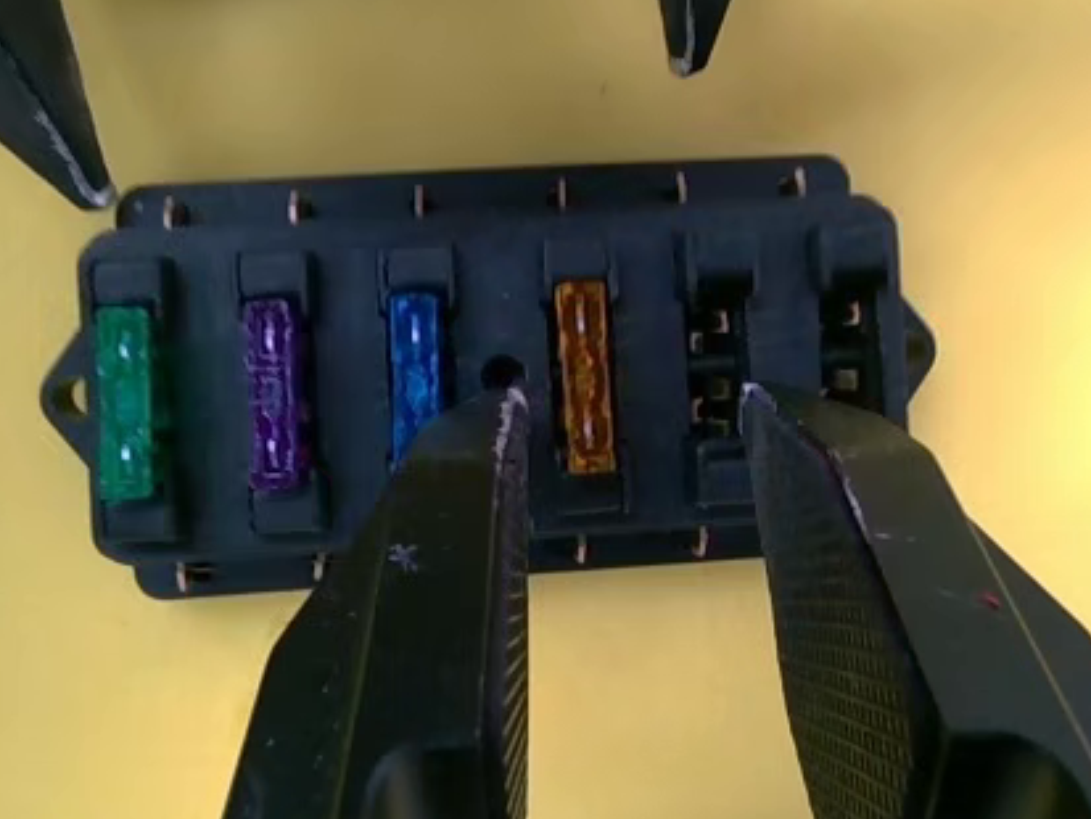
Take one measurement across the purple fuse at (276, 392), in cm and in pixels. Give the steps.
Actual span ≈ 2.2 cm
Opposite edges: (273, 299), (280, 492)
Span in the image = √((280 − 273)² + (492 − 299)²) = 193 px
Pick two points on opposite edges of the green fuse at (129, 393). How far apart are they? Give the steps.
Actual span ≈ 2.1 cm
Opposite edges: (129, 307), (129, 500)
Span in the image = 500 − 307 = 193 px
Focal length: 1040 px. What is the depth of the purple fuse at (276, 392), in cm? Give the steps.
Distance from the camera = focal length × actual span / span in the image = 1040 × 2.2 / 193 = 11.9 cm
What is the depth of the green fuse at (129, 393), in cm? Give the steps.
Distance from the camera = focal length × actual span / span in the image = 1040 × 2.1 / 193 = 11.3 cm
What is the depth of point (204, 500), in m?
0.119
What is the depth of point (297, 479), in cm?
11.6
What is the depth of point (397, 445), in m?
0.117
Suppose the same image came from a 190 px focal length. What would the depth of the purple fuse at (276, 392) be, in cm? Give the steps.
Distance from the camera = focal length × actual span / span in the image = 190 × 2.2 / 193 = 2.2 cm
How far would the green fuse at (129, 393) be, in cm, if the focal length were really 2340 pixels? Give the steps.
Distance from the camera = focal length × actual span / span in the image = 2340 × 2.1 / 193 = 25.5 cm
